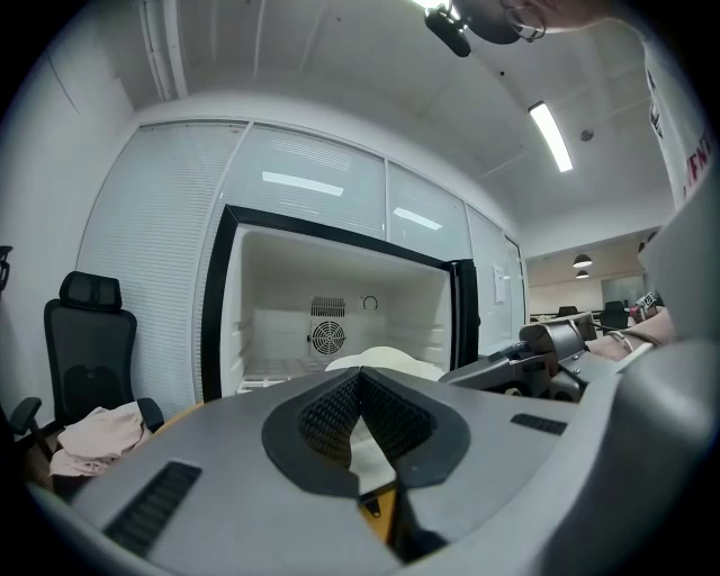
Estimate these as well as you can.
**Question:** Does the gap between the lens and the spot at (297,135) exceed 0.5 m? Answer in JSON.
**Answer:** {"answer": true}

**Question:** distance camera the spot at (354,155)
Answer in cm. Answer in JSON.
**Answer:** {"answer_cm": 110.4}

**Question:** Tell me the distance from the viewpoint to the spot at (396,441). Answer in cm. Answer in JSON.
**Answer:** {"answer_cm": 6.9}

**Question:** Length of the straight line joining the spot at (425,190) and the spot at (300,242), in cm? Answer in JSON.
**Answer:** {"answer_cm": 158.4}

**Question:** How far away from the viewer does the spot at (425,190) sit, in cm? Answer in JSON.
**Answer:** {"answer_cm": 137.0}

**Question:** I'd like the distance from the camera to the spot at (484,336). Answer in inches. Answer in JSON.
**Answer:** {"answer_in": 58.6}

